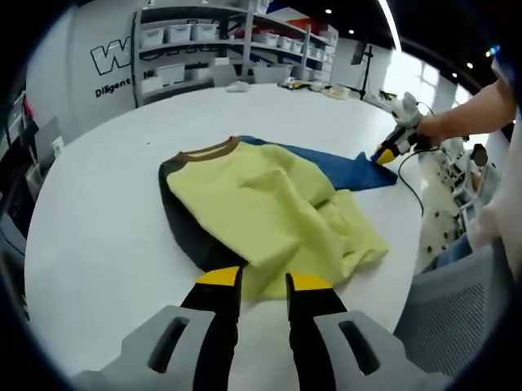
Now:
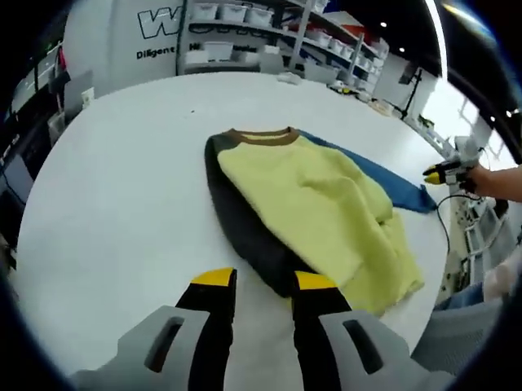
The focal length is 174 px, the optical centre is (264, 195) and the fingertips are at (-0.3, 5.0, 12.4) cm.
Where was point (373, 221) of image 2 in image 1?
[303, 203]
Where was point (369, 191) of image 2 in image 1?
[302, 176]
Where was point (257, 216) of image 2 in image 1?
[199, 224]
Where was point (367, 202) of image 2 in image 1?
[297, 187]
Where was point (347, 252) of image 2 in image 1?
[282, 237]
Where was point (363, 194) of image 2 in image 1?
[292, 180]
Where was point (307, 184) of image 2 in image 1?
[244, 185]
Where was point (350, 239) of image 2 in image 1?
[286, 224]
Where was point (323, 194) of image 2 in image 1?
[260, 190]
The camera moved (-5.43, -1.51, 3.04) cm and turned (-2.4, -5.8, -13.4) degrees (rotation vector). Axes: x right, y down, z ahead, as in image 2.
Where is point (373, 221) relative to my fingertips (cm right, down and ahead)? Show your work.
In image 1: (303, 203)
Lens distortion: too large to triangulate
Depth by eye ≈ 15.6 cm
Right of the camera ≈ 11.5 cm
Down from the camera ≈ 2.8 cm
Offset = (right, down, depth) - fingertips = (11.5, 2.8, 15.6) - (-0.3, 5.0, 12.4) = (11.8, -2.2, 3.2) cm
Would the fingertips close on that exact spot? no
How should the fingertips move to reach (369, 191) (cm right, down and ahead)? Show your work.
In image 1: (302, 176)
Lens distortion: too large to triangulate
Depth by eye ≈ 20.0 cm
Right of the camera ≈ 14.0 cm
Down from the camera ≈ -0.5 cm
Offset = (right, down, depth) - fingertips = (14.0, -0.5, 20.0) - (-0.3, 5.0, 12.4) = (14.3, -5.5, 7.6) cm
Would the fingertips close on that exact spot? no
